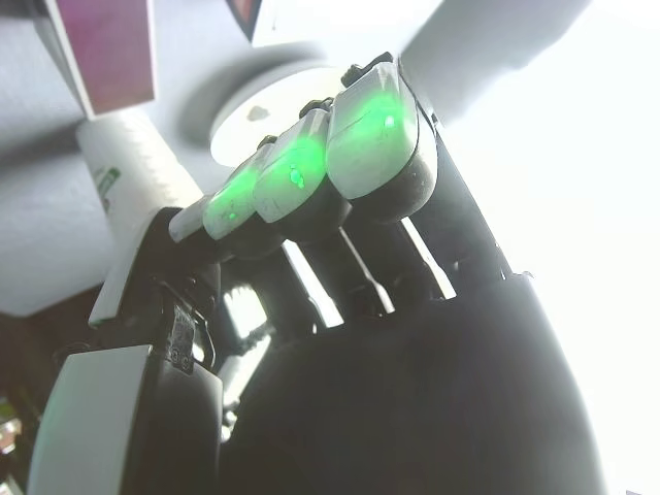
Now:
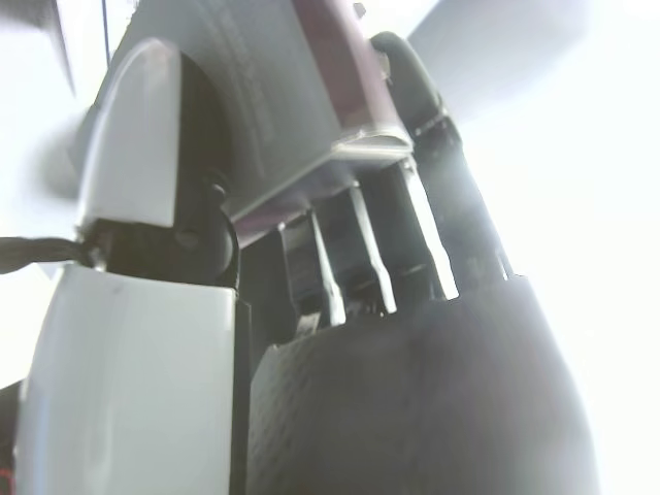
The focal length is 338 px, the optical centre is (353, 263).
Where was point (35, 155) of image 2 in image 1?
[183, 101]
